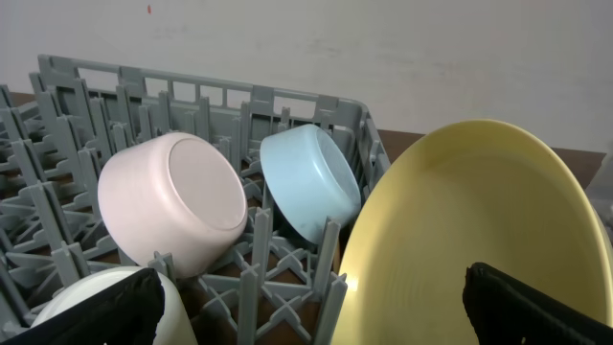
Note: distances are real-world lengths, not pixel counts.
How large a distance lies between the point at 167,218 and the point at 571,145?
0.84 metres

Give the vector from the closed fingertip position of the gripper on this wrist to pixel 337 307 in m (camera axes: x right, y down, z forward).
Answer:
(0.019, 0.050, 0.098)

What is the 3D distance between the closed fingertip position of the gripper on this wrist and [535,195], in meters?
0.10

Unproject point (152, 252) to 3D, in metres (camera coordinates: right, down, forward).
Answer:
(-0.105, 0.053, 0.208)

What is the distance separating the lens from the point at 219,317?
24.1 cm

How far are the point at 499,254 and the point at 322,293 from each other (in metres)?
0.16

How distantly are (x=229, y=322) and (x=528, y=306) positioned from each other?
0.716ft

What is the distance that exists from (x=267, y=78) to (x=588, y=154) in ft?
2.37

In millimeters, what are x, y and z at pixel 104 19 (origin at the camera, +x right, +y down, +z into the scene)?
(-326, -245, 491)

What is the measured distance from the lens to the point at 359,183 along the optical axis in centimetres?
38.8

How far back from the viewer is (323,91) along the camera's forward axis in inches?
22.92

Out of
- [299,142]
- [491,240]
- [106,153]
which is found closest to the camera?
[491,240]

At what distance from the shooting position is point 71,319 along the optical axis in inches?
2.51

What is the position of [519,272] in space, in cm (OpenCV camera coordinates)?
(9.2, 4.4, 13.5)

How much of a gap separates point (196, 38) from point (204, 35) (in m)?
0.01

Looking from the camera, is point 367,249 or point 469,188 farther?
point 367,249

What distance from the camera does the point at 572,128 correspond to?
0.67m

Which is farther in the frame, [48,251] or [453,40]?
[453,40]

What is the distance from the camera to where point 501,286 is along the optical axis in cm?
7.7

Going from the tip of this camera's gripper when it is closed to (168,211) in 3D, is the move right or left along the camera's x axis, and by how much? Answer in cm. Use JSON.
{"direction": "left", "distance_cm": 9.2}

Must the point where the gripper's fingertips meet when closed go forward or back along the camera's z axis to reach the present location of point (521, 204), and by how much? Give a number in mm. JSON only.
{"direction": "forward", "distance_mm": 44}

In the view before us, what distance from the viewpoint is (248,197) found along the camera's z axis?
37.5cm

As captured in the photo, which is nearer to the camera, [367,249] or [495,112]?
[367,249]

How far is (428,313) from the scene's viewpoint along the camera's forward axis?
0.590 ft

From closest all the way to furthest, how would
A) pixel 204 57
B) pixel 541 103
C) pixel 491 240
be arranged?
pixel 491 240
pixel 204 57
pixel 541 103

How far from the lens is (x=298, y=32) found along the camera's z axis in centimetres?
52.5
